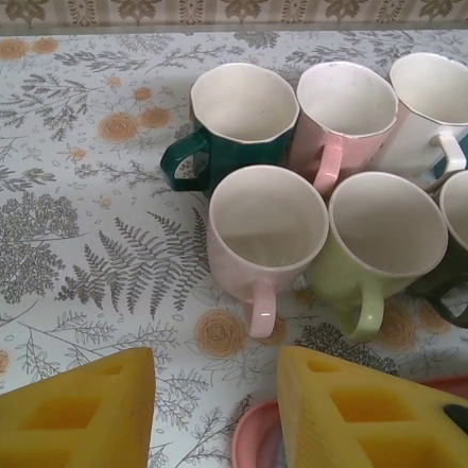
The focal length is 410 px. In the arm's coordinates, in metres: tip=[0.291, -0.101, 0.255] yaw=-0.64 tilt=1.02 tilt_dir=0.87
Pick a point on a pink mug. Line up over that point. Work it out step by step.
Pink mug: pixel (347, 102)
Spot straight below the gripper: (186, 441)
Error right in the image ≈ 0.132 m
Error up in the image ≈ 0.251 m
Image right, in the arm's axes = (cos(yaw), sin(yaw)) = (cos(-0.64), sin(-0.64)) = (0.802, -0.597)
Image up, in the arm's axes = (-sin(yaw), cos(yaw)) = (0.597, 0.802)
Move = error right × image right + error up × image up = 0.132 × (0.802, -0.597) + 0.251 × (0.597, 0.802) = (0.256, 0.122) m
New position = tip + move = (0.291, -0.101) + (0.256, 0.122) = (0.547, 0.021) m
Distance to move = √(0.256² + 0.122²) = 0.284 m
Already lined up (within 0.02 m)? 0.284 ≥ 0.02, so no
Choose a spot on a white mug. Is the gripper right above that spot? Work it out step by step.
White mug: pixel (442, 96)
Spot straight below the gripper: (186, 441)
Error right in the image ≈ 0.218 m
Error up in the image ≈ 0.258 m
Image right, in the arm's axes = (cos(yaw), sin(yaw)) = (cos(-0.64), sin(-0.64)) = (0.802, -0.597)
Image up, in the arm's axes = (-sin(yaw), cos(yaw)) = (0.597, 0.802)
Move = error right × image right + error up × image up = 0.218 × (0.802, -0.597) + 0.258 × (0.597, 0.802) = (0.329, 0.077) m
New position = tip + move = (0.291, -0.101) + (0.329, 0.077) = (0.620, -0.024) m
Distance to move = √(0.329² + 0.077²) = 0.338 m
Lined up (within 0.02 m)? 0.338 ≥ 0.02, so no
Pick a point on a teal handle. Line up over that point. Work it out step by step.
Teal handle: pixel (194, 143)
Spot straight below the gripper: (186, 441)
Error right in the image ≈ 0.000 m
Error up in the image ≈ 0.187 m
Image right, in the arm's axes = (cos(yaw), sin(yaw)) = (cos(-0.64), sin(-0.64)) = (0.802, -0.597)
Image up, in the arm's axes = (-sin(yaw), cos(yaw)) = (0.597, 0.802)
Move = error right × image right + error up × image up = 0.000 × (0.802, -0.597) + 0.187 × (0.597, 0.802) = (0.112, 0.150) m
New position = tip + move = (0.291, -0.101) + (0.112, 0.150) = (0.403, 0.049) m
Distance to move = √(0.112² + 0.150²) = 0.187 m
Already lined up (within 0.02 m)? 0.187 ≥ 0.02, so no
